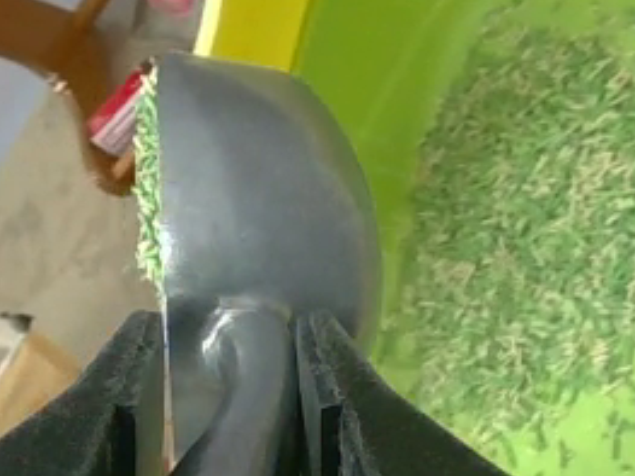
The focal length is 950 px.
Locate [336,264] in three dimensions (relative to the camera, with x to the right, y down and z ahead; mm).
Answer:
(3, 4, 162)

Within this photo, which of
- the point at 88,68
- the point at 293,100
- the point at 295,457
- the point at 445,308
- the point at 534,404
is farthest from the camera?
the point at 88,68

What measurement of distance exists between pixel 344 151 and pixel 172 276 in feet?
0.150

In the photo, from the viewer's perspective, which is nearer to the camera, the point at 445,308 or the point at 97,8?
the point at 445,308

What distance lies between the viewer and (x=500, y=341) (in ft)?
1.361

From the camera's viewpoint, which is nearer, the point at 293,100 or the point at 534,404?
the point at 293,100

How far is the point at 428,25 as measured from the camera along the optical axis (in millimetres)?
459

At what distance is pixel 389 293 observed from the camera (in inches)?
18.55

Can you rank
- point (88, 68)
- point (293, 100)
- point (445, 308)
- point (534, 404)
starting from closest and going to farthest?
point (293, 100) → point (534, 404) → point (445, 308) → point (88, 68)

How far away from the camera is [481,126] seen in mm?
442

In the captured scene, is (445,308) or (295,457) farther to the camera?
(445,308)

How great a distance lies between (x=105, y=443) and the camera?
92 millimetres

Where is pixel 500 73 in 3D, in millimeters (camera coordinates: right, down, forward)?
(83, -75, 442)

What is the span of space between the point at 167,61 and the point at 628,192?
255 millimetres

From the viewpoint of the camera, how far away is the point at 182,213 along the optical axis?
155 millimetres

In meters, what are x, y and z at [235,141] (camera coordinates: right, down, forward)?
(-0.014, -0.017, 0.165)

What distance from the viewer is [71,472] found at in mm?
84

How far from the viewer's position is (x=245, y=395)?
0.417 feet

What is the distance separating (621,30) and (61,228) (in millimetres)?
480

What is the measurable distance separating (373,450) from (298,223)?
74 mm

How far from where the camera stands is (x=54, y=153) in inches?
30.63

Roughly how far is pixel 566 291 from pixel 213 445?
0.302 metres

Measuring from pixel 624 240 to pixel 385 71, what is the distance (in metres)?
0.140
